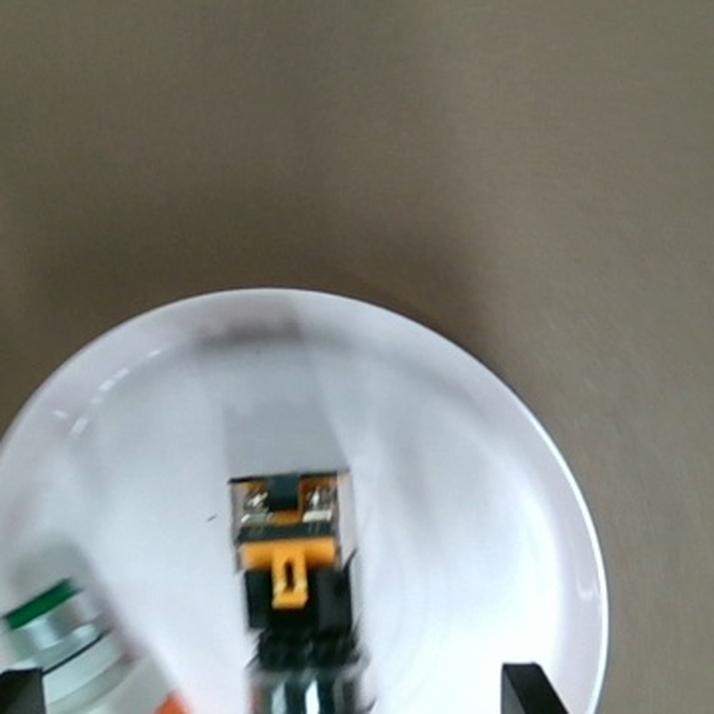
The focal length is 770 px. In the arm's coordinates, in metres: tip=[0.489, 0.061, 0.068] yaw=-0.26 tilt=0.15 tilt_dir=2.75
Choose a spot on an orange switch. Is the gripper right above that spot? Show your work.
Orange switch: at (294, 583)
Going straight down, the gripper lands at: (302, 615)
Error right in the picture ≈ -0.001 m
Error up in the picture ≈ 0.009 m
Picture right, in the arm's axes = (cos(yaw), sin(yaw)) = (cos(-0.26), sin(-0.26)) = (0.966, -0.257)
Picture up, in the arm's axes = (-sin(yaw), cos(yaw)) = (0.257, 0.966)
Move = error right * picture right + error up * picture up = -0.001 * (0.966, -0.257) + 0.009 * (0.257, 0.966) = (0.001, 0.009) m
Goal = tip + move = (0.489, 0.061) + (0.001, 0.009) = (0.490, 0.070) m
Length of the move = sqrt(0.001^2 + 0.009^2) = 0.009 m
Lined up (within 0.02 m)? 0.009 < 0.02, so yes
